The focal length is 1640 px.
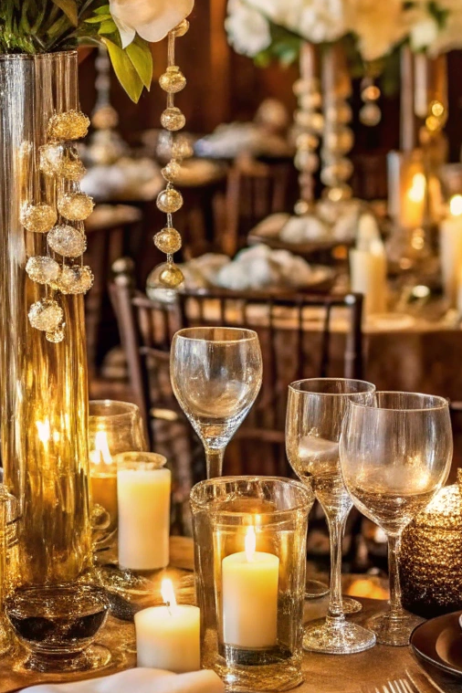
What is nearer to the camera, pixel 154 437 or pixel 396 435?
pixel 396 435

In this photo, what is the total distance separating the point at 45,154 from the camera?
150 centimetres

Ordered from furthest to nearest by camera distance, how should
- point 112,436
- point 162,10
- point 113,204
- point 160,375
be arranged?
point 113,204
point 160,375
point 112,436
point 162,10

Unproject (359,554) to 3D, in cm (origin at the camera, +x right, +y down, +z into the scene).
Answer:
(19, 31, 251)

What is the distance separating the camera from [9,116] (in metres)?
1.53

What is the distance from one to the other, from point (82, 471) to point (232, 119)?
9.45 meters

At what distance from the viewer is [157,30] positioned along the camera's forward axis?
4.74 ft

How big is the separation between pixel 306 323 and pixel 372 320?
25cm

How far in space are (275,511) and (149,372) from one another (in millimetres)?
1804

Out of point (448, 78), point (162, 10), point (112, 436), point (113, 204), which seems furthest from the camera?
point (448, 78)

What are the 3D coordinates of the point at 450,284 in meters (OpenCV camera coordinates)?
(0.51, -0.14, 3.83)

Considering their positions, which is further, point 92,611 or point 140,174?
point 140,174

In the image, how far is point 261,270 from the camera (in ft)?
11.6

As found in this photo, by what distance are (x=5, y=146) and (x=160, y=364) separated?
1.65m

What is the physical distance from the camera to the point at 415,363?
3482mm

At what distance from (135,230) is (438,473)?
3.37 m

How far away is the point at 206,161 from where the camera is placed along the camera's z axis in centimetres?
814

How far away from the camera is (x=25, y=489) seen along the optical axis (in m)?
1.55

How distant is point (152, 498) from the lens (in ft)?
5.46

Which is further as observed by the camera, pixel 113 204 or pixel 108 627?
pixel 113 204

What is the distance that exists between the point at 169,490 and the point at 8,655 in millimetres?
243

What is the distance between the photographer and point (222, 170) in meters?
7.76

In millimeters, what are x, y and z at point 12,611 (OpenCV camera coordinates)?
(-194, 234, 1470)
